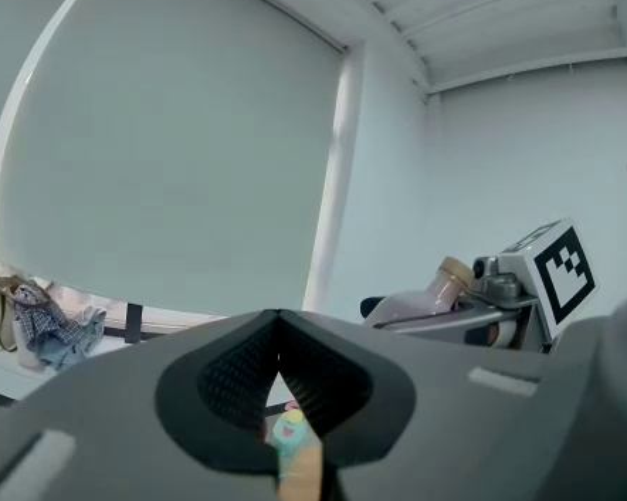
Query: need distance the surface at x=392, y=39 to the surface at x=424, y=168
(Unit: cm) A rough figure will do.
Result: 115 cm
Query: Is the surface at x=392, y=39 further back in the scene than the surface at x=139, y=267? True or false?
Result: true
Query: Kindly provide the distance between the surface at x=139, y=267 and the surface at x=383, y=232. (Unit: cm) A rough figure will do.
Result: 146 cm
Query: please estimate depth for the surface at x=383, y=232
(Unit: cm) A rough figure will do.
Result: 149 cm
